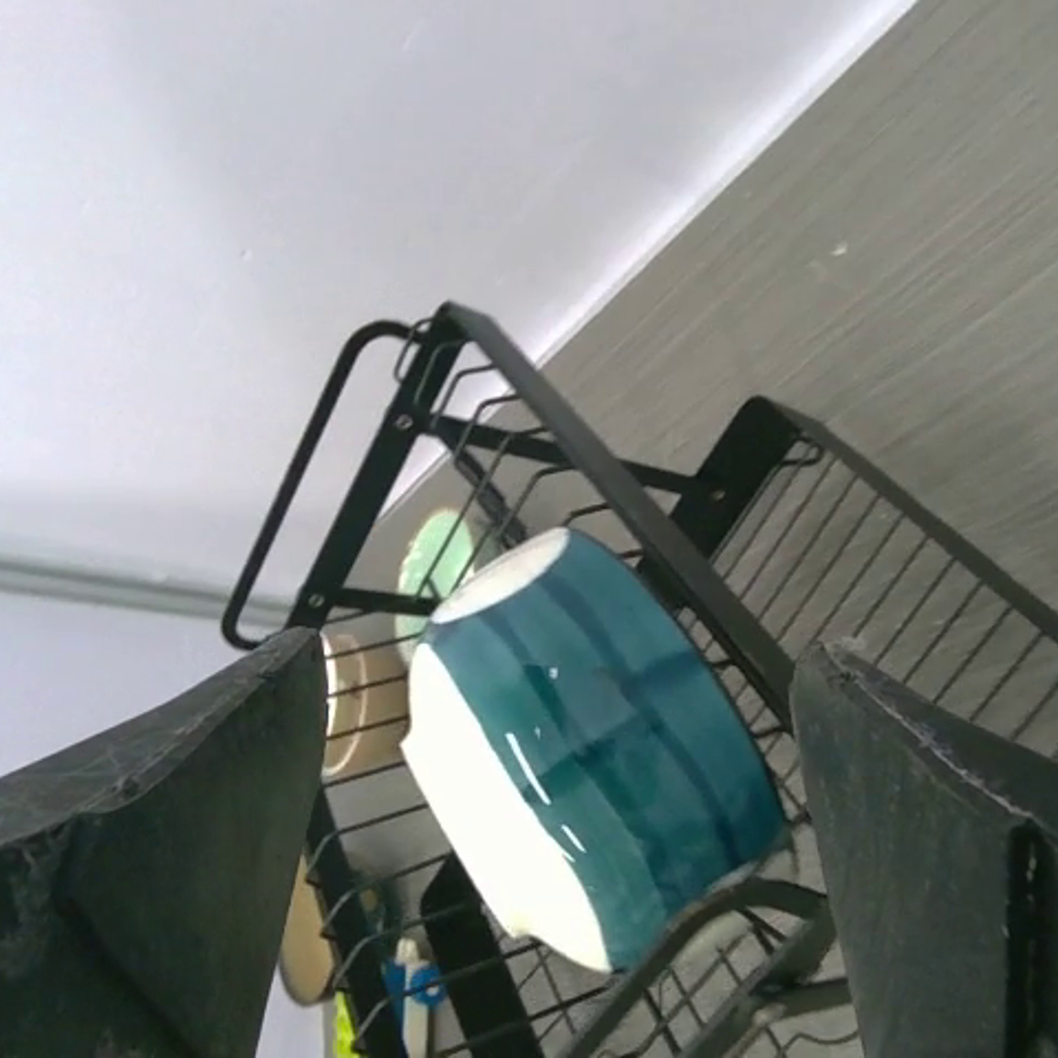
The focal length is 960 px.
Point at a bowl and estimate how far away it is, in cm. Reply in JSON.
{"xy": [591, 776], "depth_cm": 20.1}
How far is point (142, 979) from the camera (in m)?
0.084
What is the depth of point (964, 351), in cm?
46.6
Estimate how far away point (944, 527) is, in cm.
45.8
